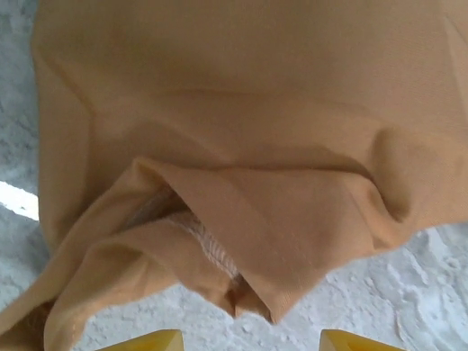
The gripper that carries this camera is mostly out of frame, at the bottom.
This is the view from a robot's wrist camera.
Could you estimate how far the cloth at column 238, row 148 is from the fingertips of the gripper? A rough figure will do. 6 centimetres
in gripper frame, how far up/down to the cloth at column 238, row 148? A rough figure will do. 4 centimetres up
